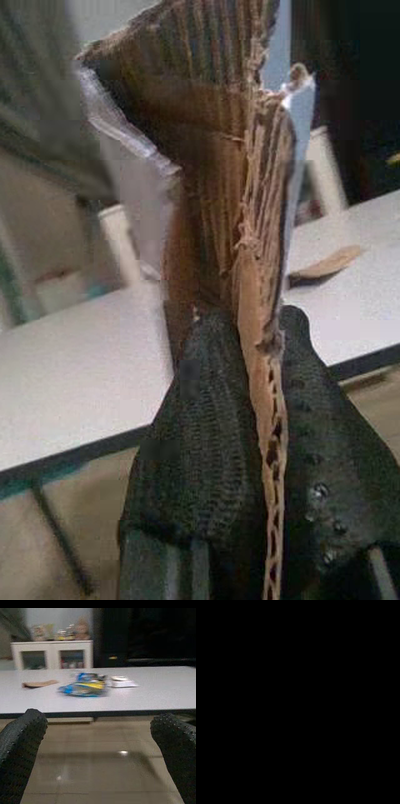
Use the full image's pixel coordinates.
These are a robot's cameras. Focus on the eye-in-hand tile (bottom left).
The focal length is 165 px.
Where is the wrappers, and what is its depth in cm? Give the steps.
Position in the image: (84, 687)
Endpoints: (67, 684), (106, 684)
Size in pixels = 106 - 67 = 39 px
Physical size ≈ 13.5 cm
Depth = focal length · physical size / size in pixels = 165 · 13.5 / 39 = 57.1 cm
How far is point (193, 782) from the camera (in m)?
0.067
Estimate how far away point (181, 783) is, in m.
0.075
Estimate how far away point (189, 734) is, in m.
0.071
